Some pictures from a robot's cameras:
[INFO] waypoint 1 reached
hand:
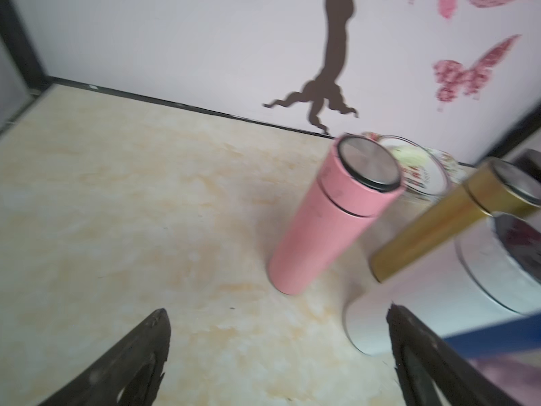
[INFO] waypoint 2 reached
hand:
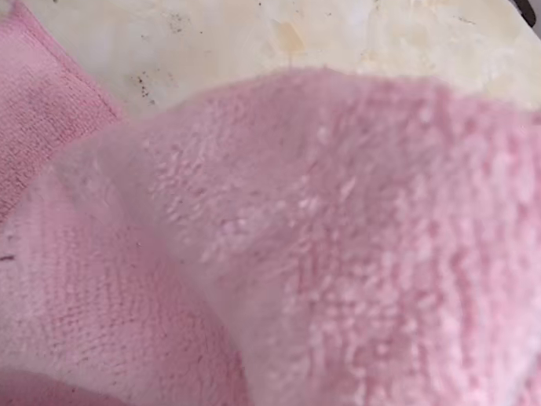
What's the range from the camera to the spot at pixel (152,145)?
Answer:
3.7 in
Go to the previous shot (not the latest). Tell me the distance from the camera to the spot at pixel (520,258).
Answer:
5.7 in
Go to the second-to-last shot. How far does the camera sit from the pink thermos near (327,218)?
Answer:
7.5 in
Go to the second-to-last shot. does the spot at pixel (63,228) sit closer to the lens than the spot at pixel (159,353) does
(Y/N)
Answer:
N
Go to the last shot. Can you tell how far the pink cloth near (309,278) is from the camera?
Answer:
2.5 in
